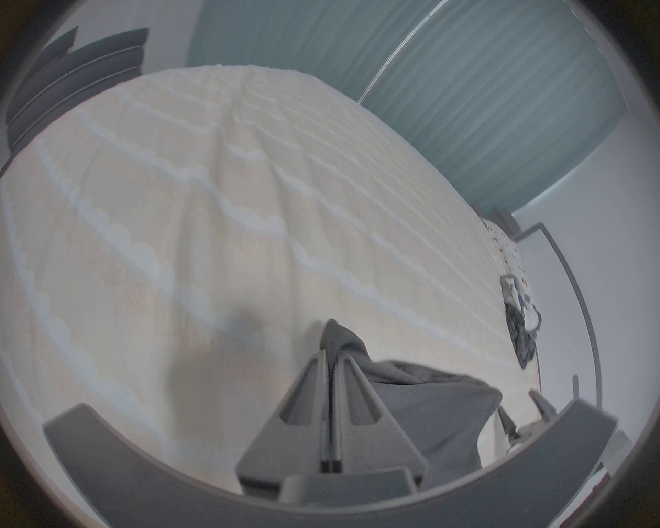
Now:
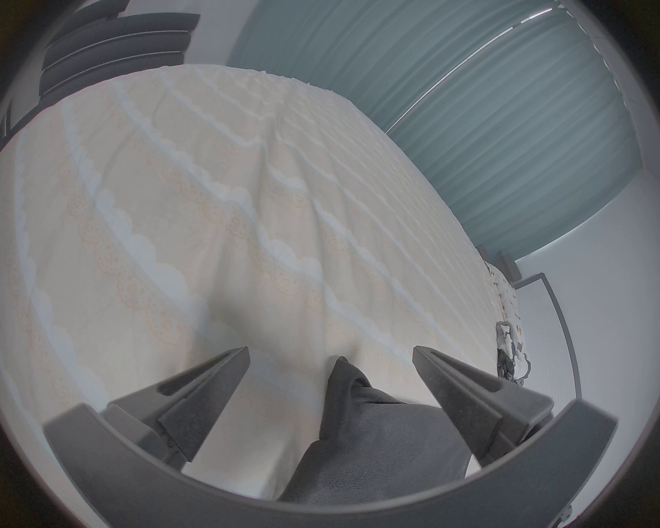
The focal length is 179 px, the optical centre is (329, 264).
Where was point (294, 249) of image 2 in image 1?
[257, 212]
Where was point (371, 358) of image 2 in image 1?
[354, 310]
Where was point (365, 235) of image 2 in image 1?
[336, 194]
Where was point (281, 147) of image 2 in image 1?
[240, 127]
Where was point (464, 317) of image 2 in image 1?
[462, 269]
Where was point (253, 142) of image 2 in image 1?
[211, 127]
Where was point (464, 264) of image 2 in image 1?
[457, 219]
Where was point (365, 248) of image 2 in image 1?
[337, 205]
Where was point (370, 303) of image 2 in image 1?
[347, 256]
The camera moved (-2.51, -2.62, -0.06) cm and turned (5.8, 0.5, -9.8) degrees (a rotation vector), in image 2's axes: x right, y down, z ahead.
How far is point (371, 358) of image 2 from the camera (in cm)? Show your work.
In image 1: (354, 310)
Lens distortion: too large to triangulate
Depth ≈ 14.4 cm
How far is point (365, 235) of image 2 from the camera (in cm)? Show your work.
In image 1: (336, 194)
Lens distortion: small
Corrected for the turn = (336, 194) rotated by (-5.8, -0.5, 9.8) degrees = (344, 216)
Disparity in x = 344 - 365 = -21 px
Pixels from centre = 344 - 329 = 15 px
Depth = (focal length * move right - pixels from centre * move ahead) / disparity = (179 * (-2.51) - 15 * (-0.06)) / (-21) = (-449.29 - (-0.9)) / (-21) = -448.39 / (-21) = 21.4 cm
